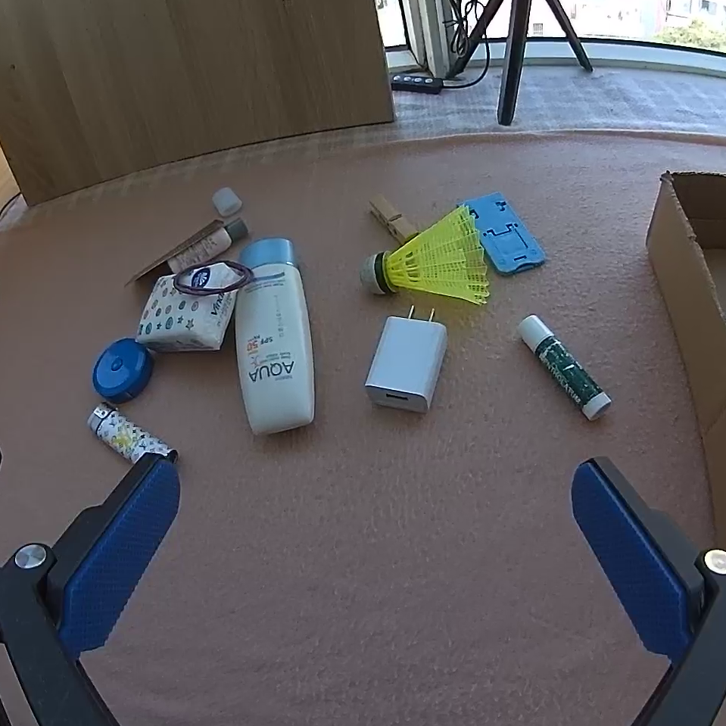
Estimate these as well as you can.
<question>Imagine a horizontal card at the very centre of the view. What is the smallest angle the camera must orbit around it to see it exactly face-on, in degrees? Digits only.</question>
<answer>34</answer>
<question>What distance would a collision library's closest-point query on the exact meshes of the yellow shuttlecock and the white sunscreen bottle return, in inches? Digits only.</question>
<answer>1.5</answer>
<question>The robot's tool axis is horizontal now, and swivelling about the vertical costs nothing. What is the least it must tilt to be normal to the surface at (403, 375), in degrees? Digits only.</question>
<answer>89</answer>
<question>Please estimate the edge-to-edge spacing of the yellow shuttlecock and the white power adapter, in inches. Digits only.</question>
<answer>0.7</answer>
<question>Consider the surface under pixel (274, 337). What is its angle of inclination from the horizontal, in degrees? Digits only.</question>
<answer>7</answer>
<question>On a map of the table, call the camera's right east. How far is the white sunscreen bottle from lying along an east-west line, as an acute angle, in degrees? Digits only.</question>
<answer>82</answer>
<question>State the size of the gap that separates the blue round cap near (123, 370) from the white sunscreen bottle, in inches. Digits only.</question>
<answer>3.0</answer>
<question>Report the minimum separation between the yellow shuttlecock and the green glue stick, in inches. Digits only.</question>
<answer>1.1</answer>
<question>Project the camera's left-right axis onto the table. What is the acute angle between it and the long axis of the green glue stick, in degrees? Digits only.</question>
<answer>65</answer>
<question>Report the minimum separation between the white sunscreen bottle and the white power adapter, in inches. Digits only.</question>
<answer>1.2</answer>
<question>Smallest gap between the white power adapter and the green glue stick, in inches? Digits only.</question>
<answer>1.8</answer>
